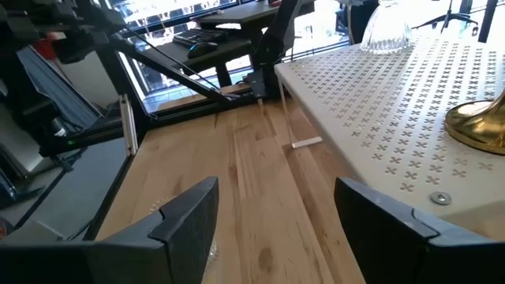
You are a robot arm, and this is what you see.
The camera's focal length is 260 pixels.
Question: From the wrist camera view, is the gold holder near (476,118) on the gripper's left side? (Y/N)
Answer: N

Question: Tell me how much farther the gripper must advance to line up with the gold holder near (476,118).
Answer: Along where the gripper points, the separation between its tips and the gold holder near (476,118) is 70 mm.

